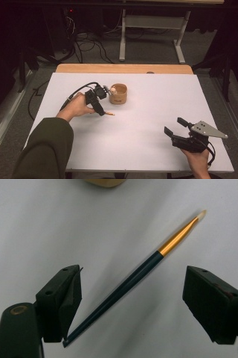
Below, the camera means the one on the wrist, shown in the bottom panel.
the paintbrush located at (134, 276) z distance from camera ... 122 mm
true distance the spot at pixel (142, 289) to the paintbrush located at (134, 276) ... 13 mm
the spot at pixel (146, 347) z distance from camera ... 129 mm
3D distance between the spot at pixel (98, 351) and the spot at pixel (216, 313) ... 100 mm
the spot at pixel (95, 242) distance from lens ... 125 mm
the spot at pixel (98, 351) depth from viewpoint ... 131 mm
